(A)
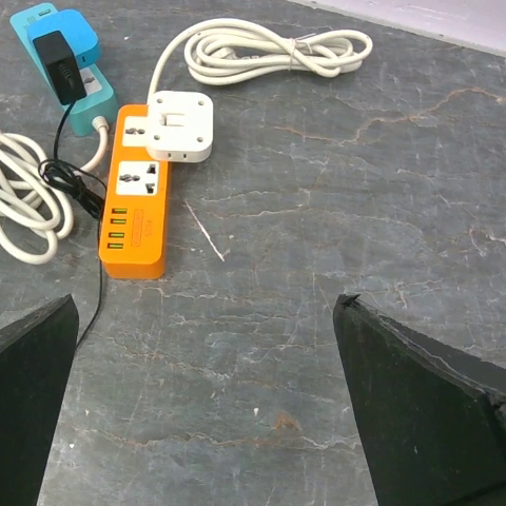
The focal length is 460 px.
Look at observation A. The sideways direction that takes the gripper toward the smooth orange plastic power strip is left.
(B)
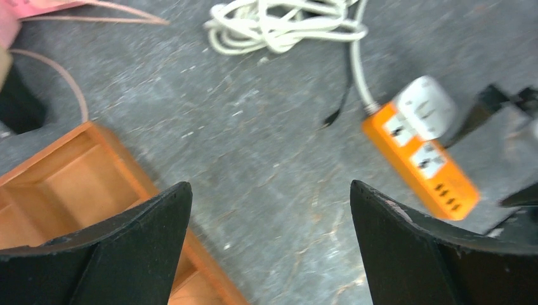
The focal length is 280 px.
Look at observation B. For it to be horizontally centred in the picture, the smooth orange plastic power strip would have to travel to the left.
